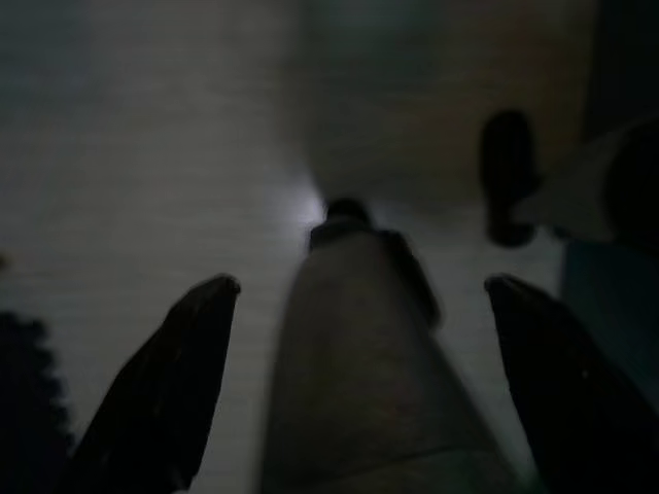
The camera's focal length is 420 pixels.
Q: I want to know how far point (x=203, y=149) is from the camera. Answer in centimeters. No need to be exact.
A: Roughly 55 cm.
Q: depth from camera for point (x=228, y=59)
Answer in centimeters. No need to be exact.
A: Looks like 52 cm.
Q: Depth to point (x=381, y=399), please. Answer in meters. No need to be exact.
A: About 0.11 m from the camera.
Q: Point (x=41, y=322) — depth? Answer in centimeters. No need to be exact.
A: Point (x=41, y=322) sits about 62 cm away.
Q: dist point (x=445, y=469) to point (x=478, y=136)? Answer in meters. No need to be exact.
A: Straight line: 0.54 m.
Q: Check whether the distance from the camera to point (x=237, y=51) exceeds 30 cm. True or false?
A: true
